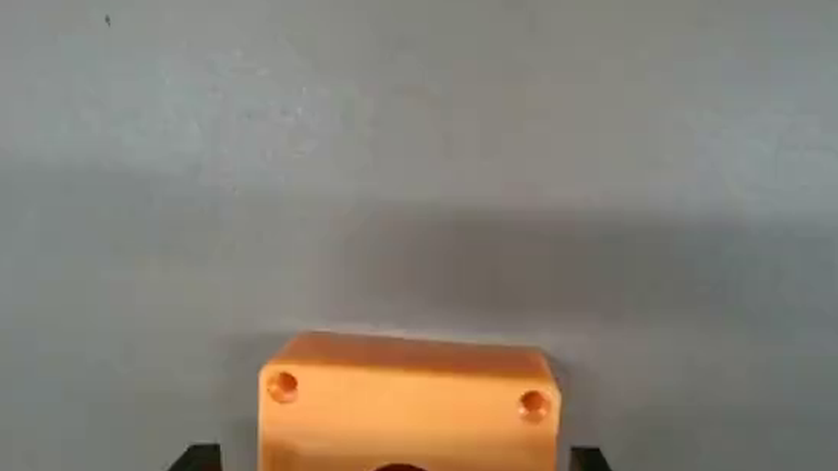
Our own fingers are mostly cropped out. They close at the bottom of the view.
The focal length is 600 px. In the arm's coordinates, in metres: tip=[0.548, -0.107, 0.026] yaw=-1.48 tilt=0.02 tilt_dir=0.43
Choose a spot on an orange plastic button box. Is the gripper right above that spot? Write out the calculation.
Orange plastic button box: pixel (406, 470)
Going straight down, the gripper lands at: (399, 456)
Gap right in the picture ≈ 0.002 m
Gap up in the picture ≈ -0.003 m
Picture right, in the arm's axes = (cos(yaw), sin(yaw)) = (cos(-1.48), sin(-1.48)) = (0.091, -0.996)
Picture up, in the arm's axes = (-sin(yaw), cos(yaw)) = (0.996, 0.091)
Move = gap right × picture right + gap up × picture up = 0.002 × (0.091, -0.996) + (-0.003) × (0.996, 0.091) = (-0.003, -0.002) m
Target = tip + move = (0.548, -0.107) + (-0.003, -0.002) = (0.545, -0.109) m
Length of the move = √((-0.003)² + (-0.002)²) = 0.004 m
Lined up (within 0.02 m)? 0.004 < 0.02, so yes
